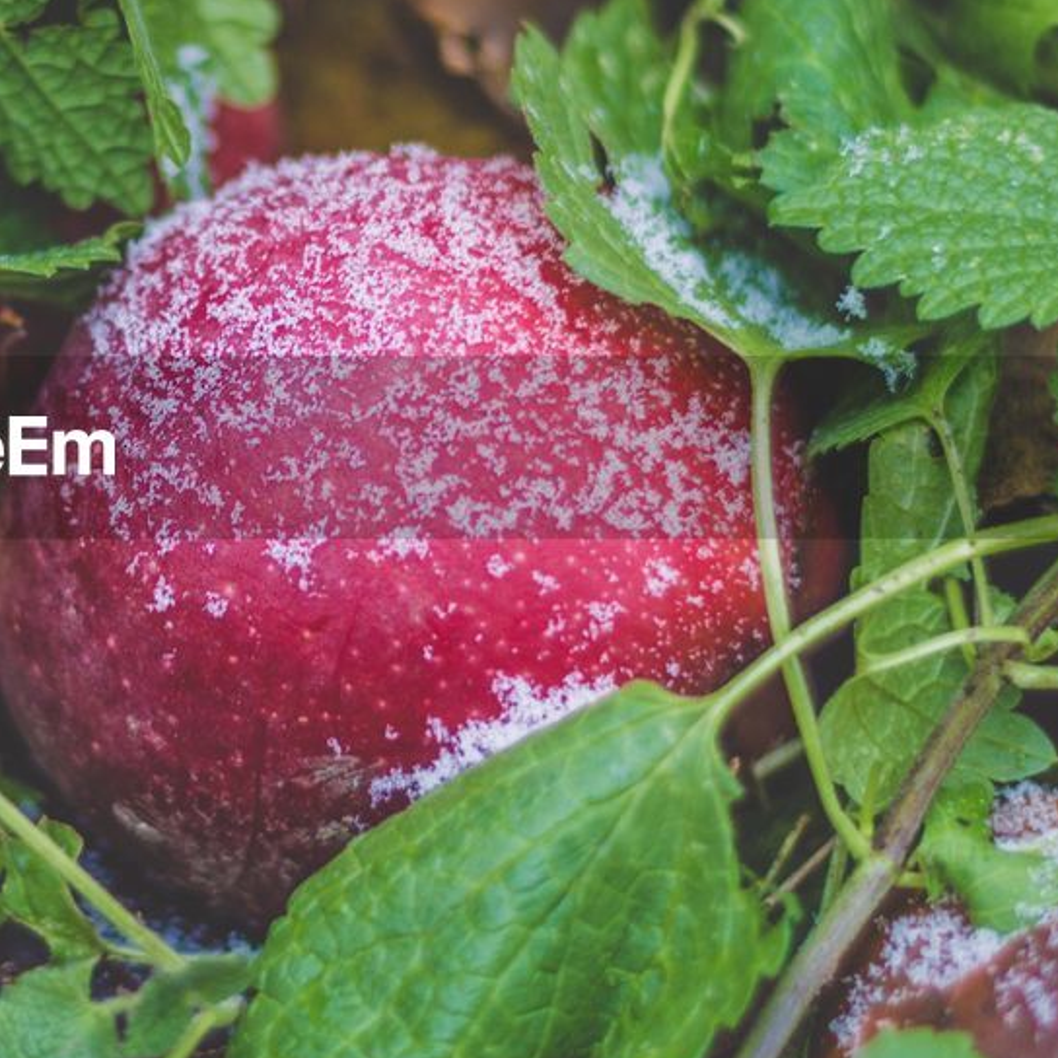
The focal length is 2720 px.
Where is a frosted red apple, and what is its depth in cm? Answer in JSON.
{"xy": [360, 518], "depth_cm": 23.6}
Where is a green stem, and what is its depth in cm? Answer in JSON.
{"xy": [778, 599], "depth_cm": 23.3}
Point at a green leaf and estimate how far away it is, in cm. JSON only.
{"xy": [493, 983], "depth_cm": 22.3}
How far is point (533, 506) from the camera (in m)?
0.236
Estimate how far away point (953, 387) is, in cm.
24.7
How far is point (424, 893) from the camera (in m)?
0.226
